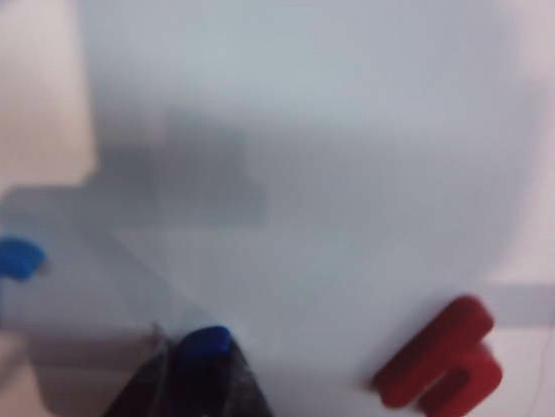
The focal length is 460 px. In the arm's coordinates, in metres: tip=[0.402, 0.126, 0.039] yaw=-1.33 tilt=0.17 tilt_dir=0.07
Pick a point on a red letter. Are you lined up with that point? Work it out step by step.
Red letter: at (440, 362)
Going straight down, the gripper lands at: (196, 352)
Error right in the image ≈ 0.050 m
Error up in the image ≈ -0.001 m
Image right, in the arm's axes = (cos(yaw), sin(yaw)) = (cos(-1.33), sin(-1.33)) = (0.238, -0.971)
Image up, in the arm's axes = (-sin(yaw), cos(yaw)) = (0.971, 0.238)
Move = error right · image right + error up · image up = 0.050 · (0.238, -0.971) + (-0.001) · (0.971, 0.238) = (0.011, -0.049) m
Target = tip + move = (0.402, 0.126) + (0.011, -0.049) = (0.413, 0.077) m
Distance to move = √(0.011² + (-0.049)²) = 0.050 m
Lined up (within 0.02 m)? 0.050 ≥ 0.02, so no
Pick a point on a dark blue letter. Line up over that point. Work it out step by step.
Dark blue letter: at (205, 342)
Going straight down, the gripper lands at: (196, 352)
Error right in the image ≈ 0.002 m
Error up in the image ≈ 0.004 m
Image right, in the arm's axes = (cos(yaw), sin(yaw)) = (cos(-1.33), sin(-1.33)) = (0.238, -0.971)
Image up, in the arm's axes = (-sin(yaw), cos(yaw)) = (0.971, 0.238)
Move = error right · image right + error up · image up = 0.002 · (0.238, -0.971) + 0.004 · (0.971, 0.238) = (0.004, -0.001) m
Target = tip + move = (0.402, 0.126) + (0.004, -0.001) = (0.406, 0.125) m
Distance to move = √(0.004² + (-0.001)²) = 0.004 m
Lined up before moving (within 0.02 m)? 0.004 < 0.02, so yes
